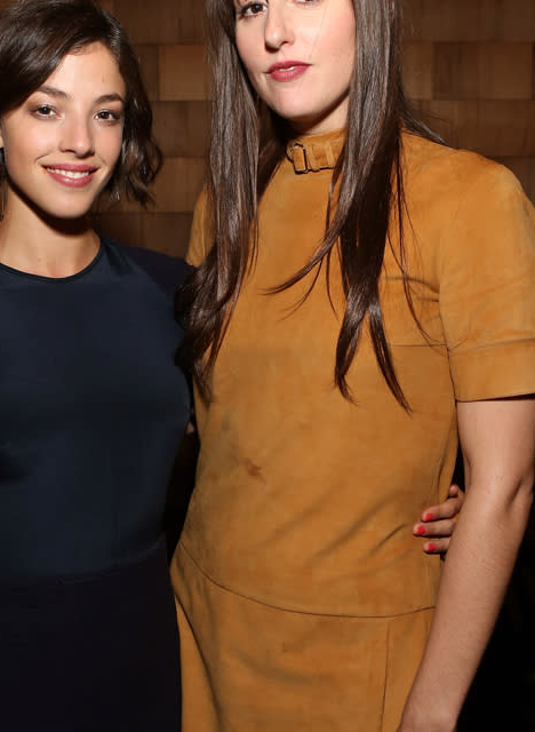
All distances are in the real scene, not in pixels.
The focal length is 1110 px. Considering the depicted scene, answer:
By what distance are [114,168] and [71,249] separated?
18 centimetres

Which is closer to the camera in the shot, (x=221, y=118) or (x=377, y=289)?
(x=377, y=289)

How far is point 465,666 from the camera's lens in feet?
4.47

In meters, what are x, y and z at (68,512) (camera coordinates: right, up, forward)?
(-0.27, -0.20, 1.49)

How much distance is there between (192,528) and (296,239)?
1.47 feet

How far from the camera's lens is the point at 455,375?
1349mm

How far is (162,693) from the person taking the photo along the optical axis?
63.8 inches

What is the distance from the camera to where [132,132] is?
1.71 meters

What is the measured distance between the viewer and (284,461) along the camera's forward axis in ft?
4.77

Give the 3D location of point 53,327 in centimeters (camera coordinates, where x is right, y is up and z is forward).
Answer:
(-29, 5, 150)

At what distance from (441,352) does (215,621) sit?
0.50m

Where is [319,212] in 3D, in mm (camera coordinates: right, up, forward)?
(70, 207, 1523)

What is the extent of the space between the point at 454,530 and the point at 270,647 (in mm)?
308

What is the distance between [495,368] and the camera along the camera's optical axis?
1300 millimetres

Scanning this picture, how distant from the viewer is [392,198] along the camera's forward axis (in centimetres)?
142

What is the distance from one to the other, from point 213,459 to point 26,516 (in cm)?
27

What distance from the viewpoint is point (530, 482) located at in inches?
53.9

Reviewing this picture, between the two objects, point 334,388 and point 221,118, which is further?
point 221,118

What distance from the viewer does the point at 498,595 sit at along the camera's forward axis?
1.36m

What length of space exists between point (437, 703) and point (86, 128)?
88 cm
